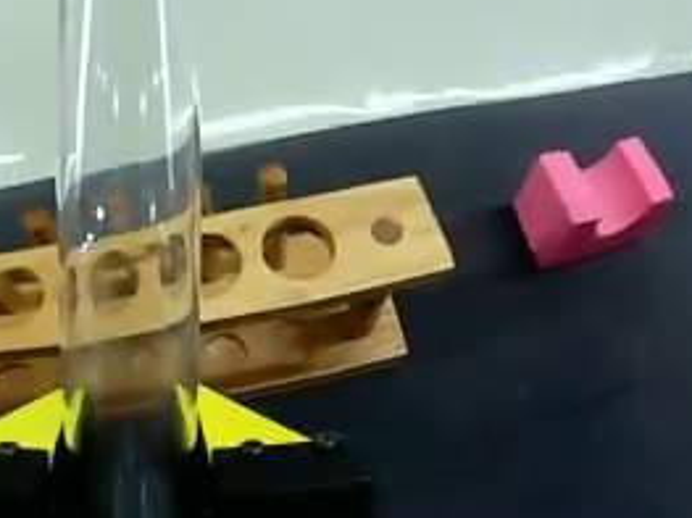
what is distance of pixel column 106, row 374 to the camera
Roughly is fine. Don't use digits.
nine centimetres

What's the distance from my viewpoint to pixel column 219, row 287? Roughly is fine. Don't use digits.
sixteen centimetres

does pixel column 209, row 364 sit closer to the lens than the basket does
not in this picture

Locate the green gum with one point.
not found

